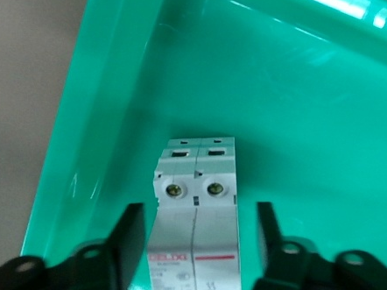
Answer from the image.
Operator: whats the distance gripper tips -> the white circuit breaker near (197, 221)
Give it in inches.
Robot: 1.1 in
